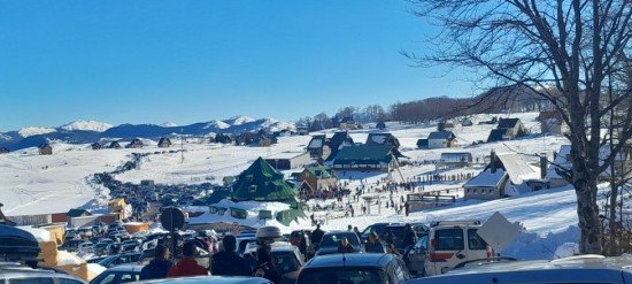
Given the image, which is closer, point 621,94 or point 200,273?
point 200,273

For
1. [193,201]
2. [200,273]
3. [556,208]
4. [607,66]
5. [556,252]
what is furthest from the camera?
[193,201]

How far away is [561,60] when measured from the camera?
17.7 m

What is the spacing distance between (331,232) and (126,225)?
41.4 m

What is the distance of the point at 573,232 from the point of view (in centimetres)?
2934

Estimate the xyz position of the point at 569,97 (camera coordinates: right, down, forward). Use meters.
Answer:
(4.72, -0.84, 17.80)

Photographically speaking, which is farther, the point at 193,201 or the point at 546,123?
the point at 193,201

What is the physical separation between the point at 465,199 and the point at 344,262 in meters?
68.8

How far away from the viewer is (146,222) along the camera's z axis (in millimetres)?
78690

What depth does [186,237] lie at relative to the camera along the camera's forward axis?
39955 millimetres

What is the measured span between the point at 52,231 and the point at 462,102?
36270 mm

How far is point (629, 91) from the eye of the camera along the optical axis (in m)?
17.2

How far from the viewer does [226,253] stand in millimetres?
13597

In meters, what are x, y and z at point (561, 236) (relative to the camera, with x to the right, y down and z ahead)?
(7.49, 2.88, 29.16)

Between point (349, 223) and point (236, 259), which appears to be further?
point (349, 223)

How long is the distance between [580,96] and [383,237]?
18.1 m

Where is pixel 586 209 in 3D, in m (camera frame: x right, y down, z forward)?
(4.92, 1.23, 17.38)

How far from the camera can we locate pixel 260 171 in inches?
2383

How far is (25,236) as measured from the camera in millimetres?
10243

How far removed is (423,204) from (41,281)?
65.5 metres

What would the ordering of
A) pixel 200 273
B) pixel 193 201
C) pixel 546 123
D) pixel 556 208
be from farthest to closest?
pixel 193 201 → pixel 556 208 → pixel 546 123 → pixel 200 273

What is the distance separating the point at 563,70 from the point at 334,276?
7772 millimetres

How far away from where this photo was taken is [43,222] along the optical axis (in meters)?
73.6
